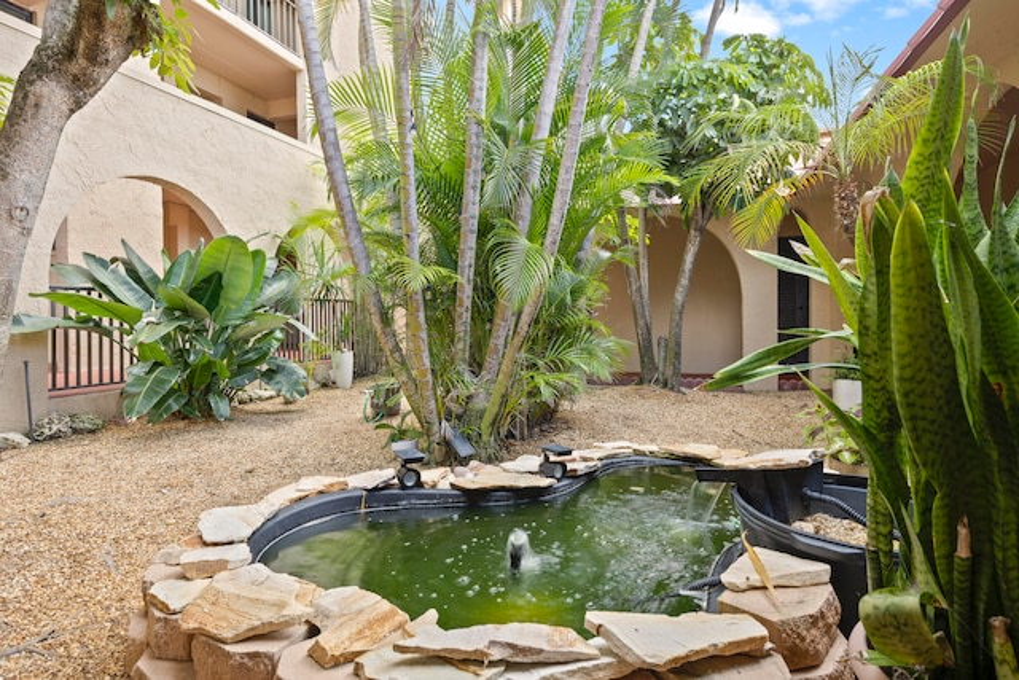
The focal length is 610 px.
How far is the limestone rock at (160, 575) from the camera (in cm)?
219.5
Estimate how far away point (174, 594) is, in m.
1.947
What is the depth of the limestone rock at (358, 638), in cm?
172.3
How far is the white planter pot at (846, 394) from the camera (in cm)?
572.3
